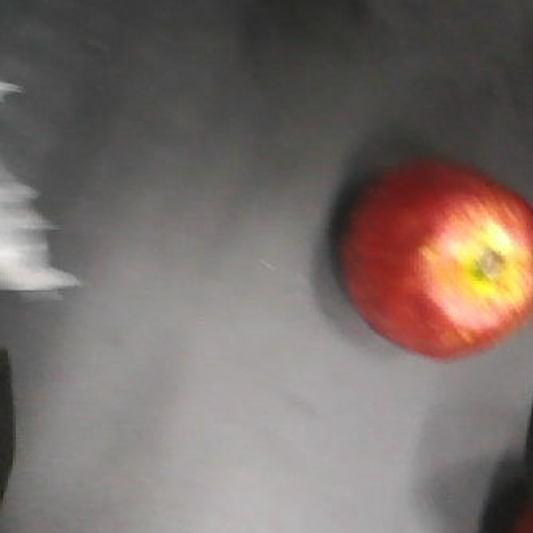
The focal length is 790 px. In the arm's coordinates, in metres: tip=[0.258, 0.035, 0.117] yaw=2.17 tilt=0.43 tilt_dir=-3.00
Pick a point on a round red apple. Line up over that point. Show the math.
Round red apple: pixel (446, 264)
Spot straight below the gripper: (166, 282)
Error right in the picture ≈ 0.094 m
Error up in the picture ≈ 0.013 m
Picture right, in the arm's axes = (cos(yaw), sin(yaw)) = (cos(2.17), sin(2.17)) = (-0.564, 0.826)
Picture up, in the arm's axes = (-sin(yaw), cos(yaw)) = (-0.826, -0.564)
Move = error right * picture right + error up * picture up = 0.094 * (-0.564, 0.826) + 0.013 * (-0.826, -0.564) = (-0.064, 0.070) m
Target = tip + move = (0.258, 0.035) + (-0.064, 0.070) = (0.194, 0.105) m
Length of the move = sqrt((-0.064)^2 + 0.070^2) = 0.095 m
Lined up before moving (within 0.02 m)? 0.095 >= 0.02, so no
